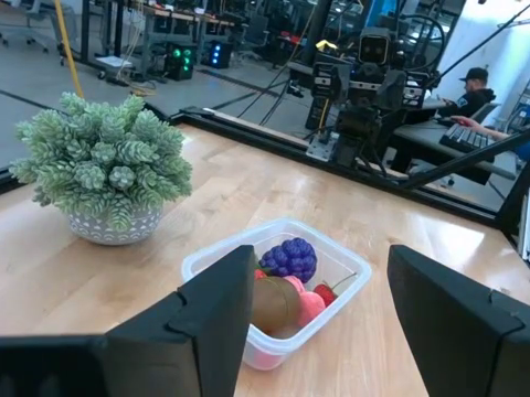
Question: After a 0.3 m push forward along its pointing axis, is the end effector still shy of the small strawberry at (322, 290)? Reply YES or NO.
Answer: NO

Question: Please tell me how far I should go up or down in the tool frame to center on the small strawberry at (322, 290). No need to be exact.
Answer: down: 0.16 m

